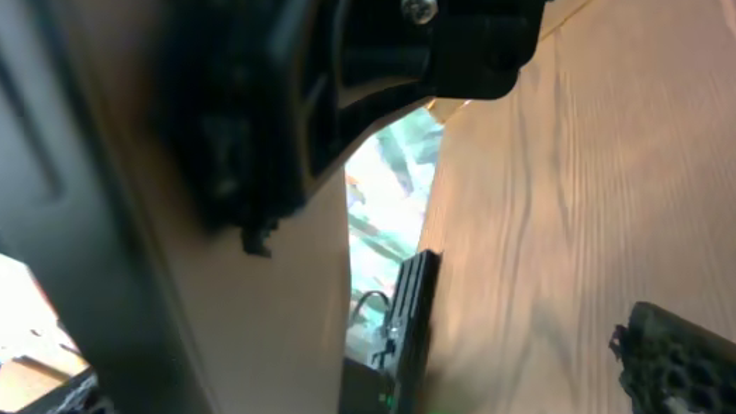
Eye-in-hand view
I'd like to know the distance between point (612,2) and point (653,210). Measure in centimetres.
approx. 37.2 centimetres
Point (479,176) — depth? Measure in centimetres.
approx. 64.2 centimetres
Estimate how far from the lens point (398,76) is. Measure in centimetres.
approx. 8.5 centimetres
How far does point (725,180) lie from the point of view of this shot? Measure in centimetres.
approx. 32.2 centimetres
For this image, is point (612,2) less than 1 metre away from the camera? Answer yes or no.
yes
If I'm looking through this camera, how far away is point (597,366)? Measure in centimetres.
approx. 33.3 centimetres
